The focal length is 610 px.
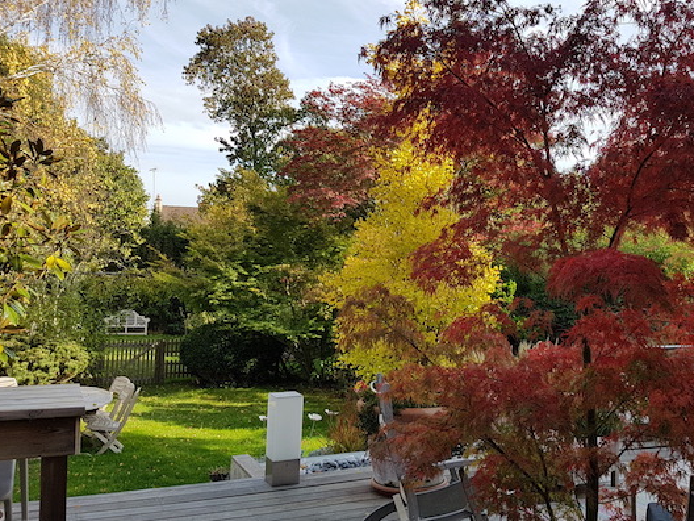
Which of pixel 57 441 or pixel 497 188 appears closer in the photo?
pixel 57 441

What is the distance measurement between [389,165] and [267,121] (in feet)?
39.3

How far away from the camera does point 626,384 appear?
2381 mm

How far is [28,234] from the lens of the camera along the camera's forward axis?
142 inches

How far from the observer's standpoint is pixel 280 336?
401 inches

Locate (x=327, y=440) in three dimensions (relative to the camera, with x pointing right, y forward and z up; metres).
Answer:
(-0.19, 6.00, -1.77)

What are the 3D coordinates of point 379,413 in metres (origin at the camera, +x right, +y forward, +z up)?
(0.23, 4.24, -1.07)

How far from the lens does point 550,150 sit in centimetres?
284

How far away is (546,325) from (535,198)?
0.63m

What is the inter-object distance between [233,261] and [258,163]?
7.33 metres

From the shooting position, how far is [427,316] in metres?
5.61

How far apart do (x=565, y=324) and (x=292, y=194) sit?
4966 millimetres

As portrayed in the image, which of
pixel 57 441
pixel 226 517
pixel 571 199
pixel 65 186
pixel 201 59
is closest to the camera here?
pixel 57 441

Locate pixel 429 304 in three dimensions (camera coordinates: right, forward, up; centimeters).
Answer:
(75, 556, -40)

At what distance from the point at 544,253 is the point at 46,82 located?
5.28 metres

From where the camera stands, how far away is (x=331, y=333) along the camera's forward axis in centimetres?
962

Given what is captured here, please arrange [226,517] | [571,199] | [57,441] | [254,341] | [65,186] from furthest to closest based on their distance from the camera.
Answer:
[254,341]
[65,186]
[226,517]
[571,199]
[57,441]

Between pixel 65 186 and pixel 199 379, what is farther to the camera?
pixel 199 379

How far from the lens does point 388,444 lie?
8.41ft

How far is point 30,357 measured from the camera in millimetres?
7278

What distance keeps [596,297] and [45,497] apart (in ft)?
7.36

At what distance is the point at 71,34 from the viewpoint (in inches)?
188

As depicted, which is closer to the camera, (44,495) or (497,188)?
(44,495)
